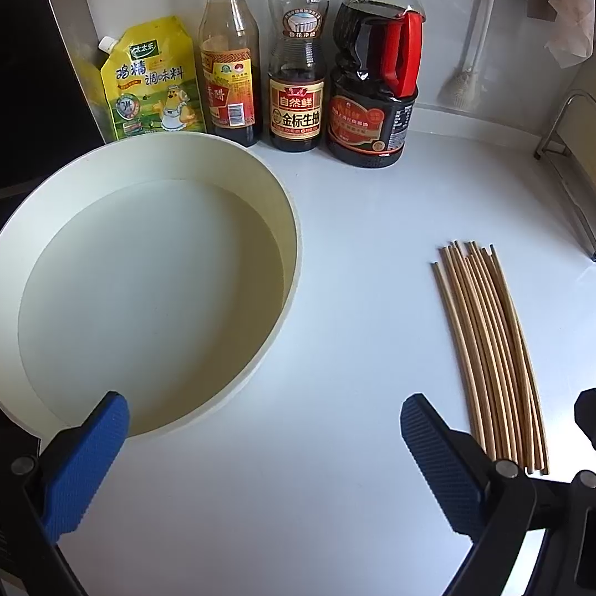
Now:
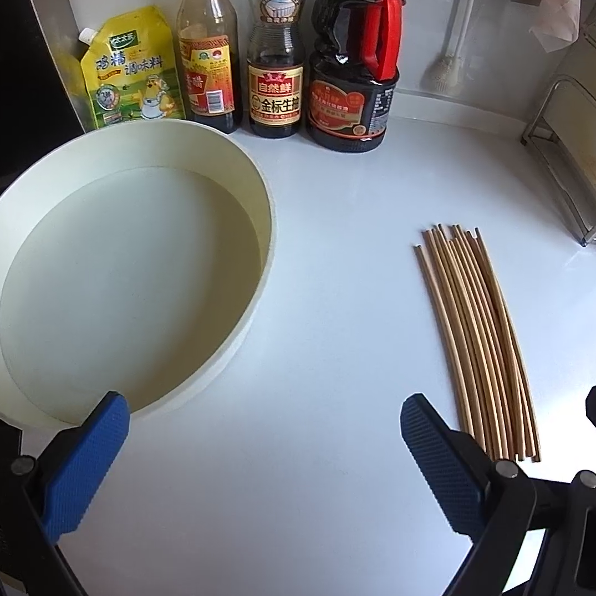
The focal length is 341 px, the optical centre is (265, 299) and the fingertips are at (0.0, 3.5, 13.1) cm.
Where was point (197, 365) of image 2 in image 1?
[222, 384]
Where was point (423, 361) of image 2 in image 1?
[438, 377]
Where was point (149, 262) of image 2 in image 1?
[171, 276]
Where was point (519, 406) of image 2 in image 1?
[529, 420]
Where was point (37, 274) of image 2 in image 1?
[58, 284]
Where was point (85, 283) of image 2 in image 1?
[106, 294]
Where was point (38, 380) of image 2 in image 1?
[58, 390]
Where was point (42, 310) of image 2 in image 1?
[63, 320]
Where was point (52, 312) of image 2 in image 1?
[73, 323]
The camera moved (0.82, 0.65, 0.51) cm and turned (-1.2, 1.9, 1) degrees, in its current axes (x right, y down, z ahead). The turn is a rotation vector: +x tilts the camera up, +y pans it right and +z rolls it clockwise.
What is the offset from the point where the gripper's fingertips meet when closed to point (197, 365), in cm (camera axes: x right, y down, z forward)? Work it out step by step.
Same point in image 1: (222, 384)
Lens distortion: too large to triangulate
Estimated depth ≈ 23.5 cm
Right of the camera ≈ -4.9 cm
Down from the camera ≈ 4.7 cm
From the fingertips = (right, down, depth) - fingertips = (-4.9, 4.7, 23.5) - (0.0, 3.5, 13.1) = (-4.9, 1.2, 10.4) cm
Between the fingers? no
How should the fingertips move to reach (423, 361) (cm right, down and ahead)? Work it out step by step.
Same point in image 1: (438, 377)
Lens distortion: too large to triangulate
Estimated depth ≈ 25.7 cm
Right of the camera ≈ 13.1 cm
Down from the camera ≈ 5.1 cm
From the fingertips = (right, down, depth) - fingertips = (13.1, 5.1, 25.7) - (0.0, 3.5, 13.1) = (13.1, 1.6, 12.6) cm
Between the fingers? no
